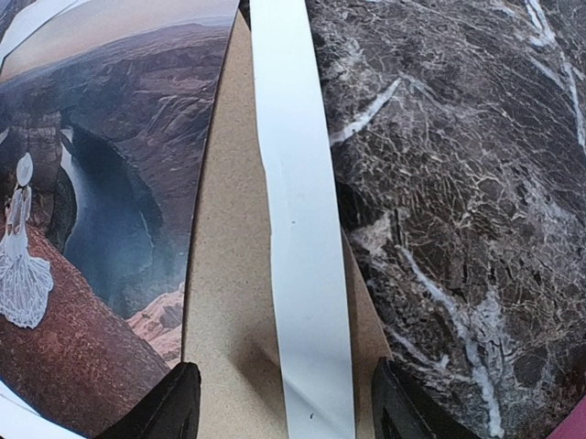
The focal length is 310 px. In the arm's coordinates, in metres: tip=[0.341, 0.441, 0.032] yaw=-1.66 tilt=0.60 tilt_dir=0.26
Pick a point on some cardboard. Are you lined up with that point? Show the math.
Cardboard: at (231, 340)
Going straight down, the gripper lands at: (293, 367)
Gap right in the picture ~ -0.024 m
Gap up in the picture ~ 0.009 m
Picture right, in the arm's axes = (cos(yaw), sin(yaw)) = (cos(-1.66), sin(-1.66)) = (-0.089, -0.996)
Picture up, in the arm's axes = (-sin(yaw), cos(yaw)) = (0.996, -0.089)
Move = gap right * picture right + gap up * picture up = -0.024 * (-0.089, -0.996) + 0.009 * (0.996, -0.089) = (0.011, 0.023) m
Target = tip + move = (0.341, 0.441) + (0.011, 0.023) = (0.352, 0.464) m
Length of the move = sqrt(0.011**2 + 0.023**2) = 0.025 m
Lined up (within 0.02 m)? 0.025 >= 0.02, so no
